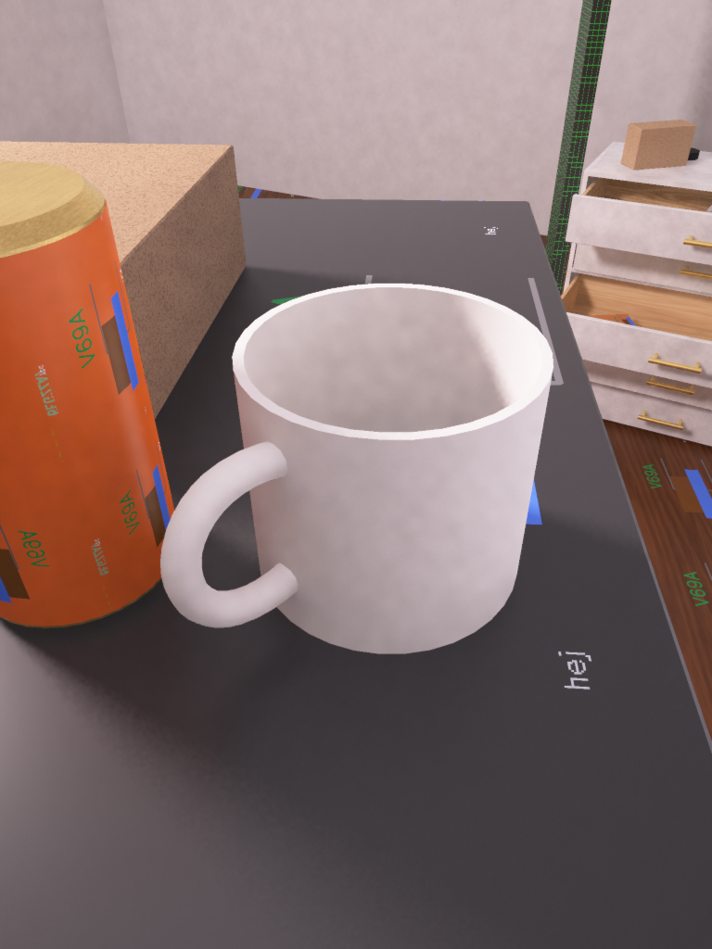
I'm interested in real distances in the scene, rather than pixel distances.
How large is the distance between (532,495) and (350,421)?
7.4cm

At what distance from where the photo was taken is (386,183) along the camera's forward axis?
307.4cm

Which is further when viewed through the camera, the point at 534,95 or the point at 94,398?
the point at 534,95

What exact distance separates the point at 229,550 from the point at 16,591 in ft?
0.225

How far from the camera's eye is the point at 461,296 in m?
0.228

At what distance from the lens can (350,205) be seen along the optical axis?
0.538m

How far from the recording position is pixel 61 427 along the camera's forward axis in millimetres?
183

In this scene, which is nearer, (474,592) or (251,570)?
(474,592)

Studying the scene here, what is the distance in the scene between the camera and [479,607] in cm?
21.6

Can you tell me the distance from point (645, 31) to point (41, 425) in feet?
9.146

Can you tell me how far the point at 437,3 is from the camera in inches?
102.29

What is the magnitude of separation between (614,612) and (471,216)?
1.202 feet

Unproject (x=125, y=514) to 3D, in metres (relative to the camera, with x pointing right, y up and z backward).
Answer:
(-0.067, -0.012, -0.210)

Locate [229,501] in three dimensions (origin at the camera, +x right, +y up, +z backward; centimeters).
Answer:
(-3.1, -0.7, -17.5)

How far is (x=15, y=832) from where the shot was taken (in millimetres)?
175

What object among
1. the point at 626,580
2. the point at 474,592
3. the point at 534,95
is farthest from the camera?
the point at 534,95

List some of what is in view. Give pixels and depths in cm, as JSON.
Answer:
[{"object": "mug", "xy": [369, 499], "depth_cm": 17.9}]

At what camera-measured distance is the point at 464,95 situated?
2727 mm
